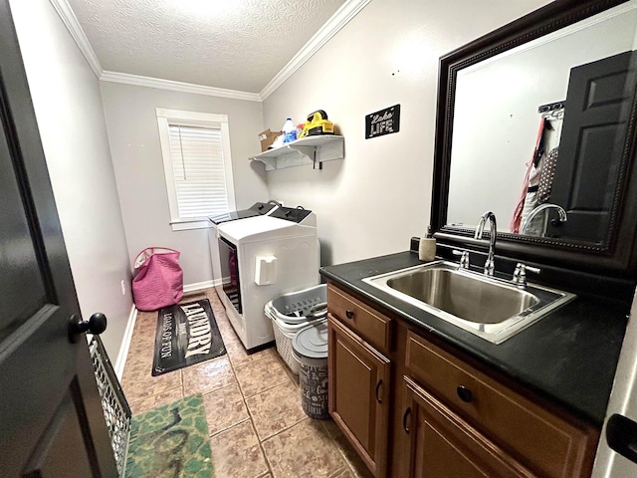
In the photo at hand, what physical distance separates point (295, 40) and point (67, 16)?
1.50 m

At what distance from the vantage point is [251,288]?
79.0 inches

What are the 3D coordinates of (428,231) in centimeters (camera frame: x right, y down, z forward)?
(60, -4, 146)

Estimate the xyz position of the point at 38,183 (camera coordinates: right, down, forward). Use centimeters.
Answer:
(-69, -14, 66)

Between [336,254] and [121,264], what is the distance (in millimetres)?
2138

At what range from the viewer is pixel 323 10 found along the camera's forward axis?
177 cm

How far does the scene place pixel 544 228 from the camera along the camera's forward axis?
40.6 inches

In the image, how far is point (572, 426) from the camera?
51 cm

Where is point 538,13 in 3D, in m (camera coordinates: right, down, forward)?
(0.79, -0.81, 0.96)

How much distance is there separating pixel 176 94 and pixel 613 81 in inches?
140

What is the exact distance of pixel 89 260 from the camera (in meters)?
1.67

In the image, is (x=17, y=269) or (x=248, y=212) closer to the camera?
(x=17, y=269)

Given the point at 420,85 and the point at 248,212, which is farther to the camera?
the point at 248,212

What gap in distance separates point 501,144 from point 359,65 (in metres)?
1.10

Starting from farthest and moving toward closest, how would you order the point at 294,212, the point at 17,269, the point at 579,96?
the point at 294,212 → the point at 579,96 → the point at 17,269

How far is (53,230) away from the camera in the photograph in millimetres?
710

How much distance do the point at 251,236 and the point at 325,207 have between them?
76 centimetres

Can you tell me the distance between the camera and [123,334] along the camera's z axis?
2.29 m

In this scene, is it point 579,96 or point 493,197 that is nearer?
point 579,96

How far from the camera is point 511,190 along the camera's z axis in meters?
1.14

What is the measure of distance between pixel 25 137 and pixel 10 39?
0.73 ft

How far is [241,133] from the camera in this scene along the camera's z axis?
3.43 meters

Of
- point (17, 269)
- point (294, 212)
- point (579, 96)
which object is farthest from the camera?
point (294, 212)
